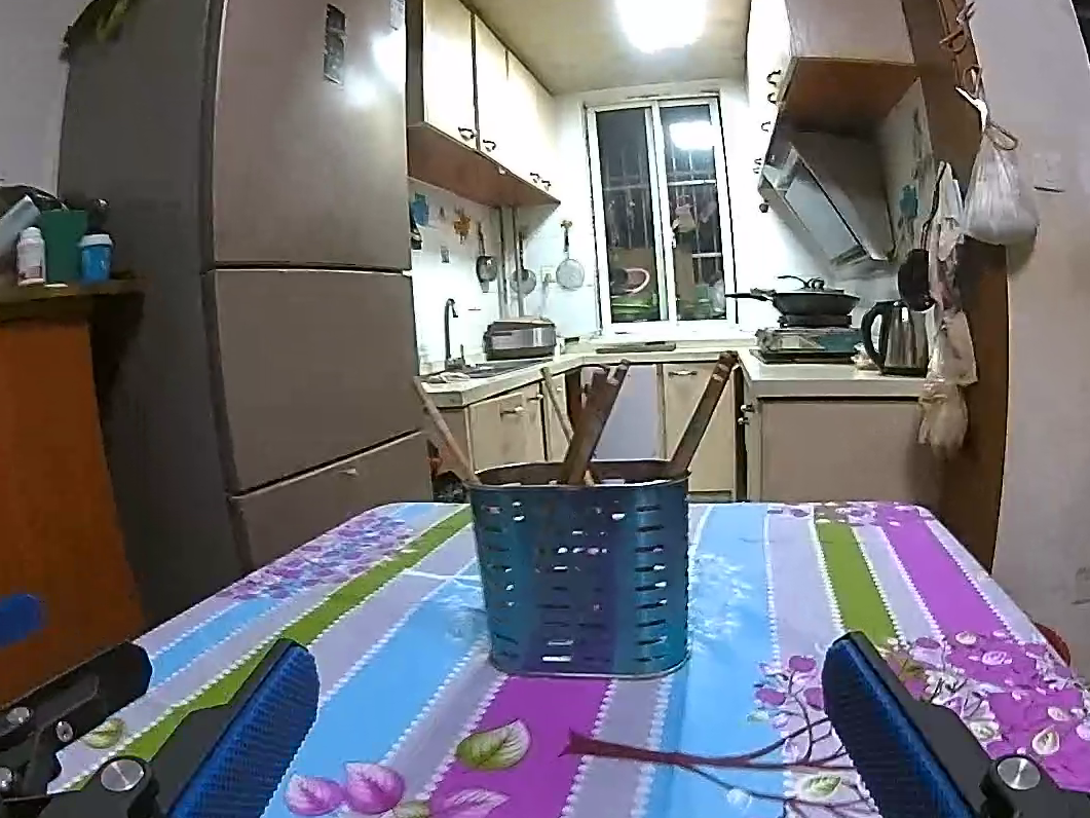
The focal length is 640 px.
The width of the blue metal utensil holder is 14.1 cm.
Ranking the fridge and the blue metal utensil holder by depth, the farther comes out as the fridge.
